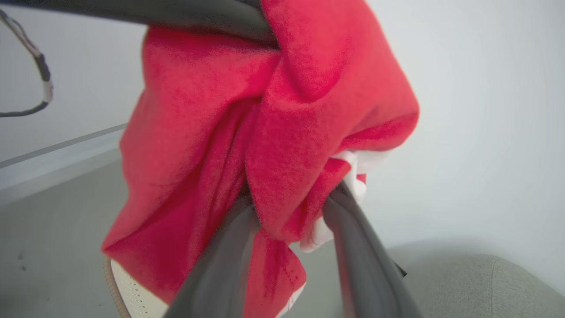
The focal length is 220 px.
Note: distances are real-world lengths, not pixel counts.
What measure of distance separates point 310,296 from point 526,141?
56.9 centimetres

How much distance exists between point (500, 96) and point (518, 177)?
0.469 ft

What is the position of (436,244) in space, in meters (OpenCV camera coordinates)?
(0.348, 0.160, 0.492)

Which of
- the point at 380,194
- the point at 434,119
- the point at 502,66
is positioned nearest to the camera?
the point at 502,66

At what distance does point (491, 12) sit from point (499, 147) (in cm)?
22.4

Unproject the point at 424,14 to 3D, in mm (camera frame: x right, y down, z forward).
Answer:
(267, -304, 404)

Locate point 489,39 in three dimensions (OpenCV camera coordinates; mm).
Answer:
(340, -224, 346)

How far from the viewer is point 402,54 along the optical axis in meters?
0.45

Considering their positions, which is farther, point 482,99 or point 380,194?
point 380,194

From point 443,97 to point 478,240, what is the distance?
0.974 ft

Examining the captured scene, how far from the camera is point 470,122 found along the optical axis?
1.296ft

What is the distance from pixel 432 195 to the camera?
1.556 ft

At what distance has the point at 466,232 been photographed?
1.448 feet

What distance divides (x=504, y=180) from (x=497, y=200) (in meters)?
0.04

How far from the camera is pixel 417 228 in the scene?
1.699 ft

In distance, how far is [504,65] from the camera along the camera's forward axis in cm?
34.1

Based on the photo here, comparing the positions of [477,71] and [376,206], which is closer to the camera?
[477,71]

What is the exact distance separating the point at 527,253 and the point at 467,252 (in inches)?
3.75

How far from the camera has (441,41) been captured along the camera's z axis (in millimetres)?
398

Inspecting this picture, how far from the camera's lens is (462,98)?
1.298 feet

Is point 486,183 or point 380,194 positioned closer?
point 486,183

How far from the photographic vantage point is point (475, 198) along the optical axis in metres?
0.42

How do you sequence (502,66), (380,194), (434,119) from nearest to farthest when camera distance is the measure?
(502,66) < (434,119) < (380,194)
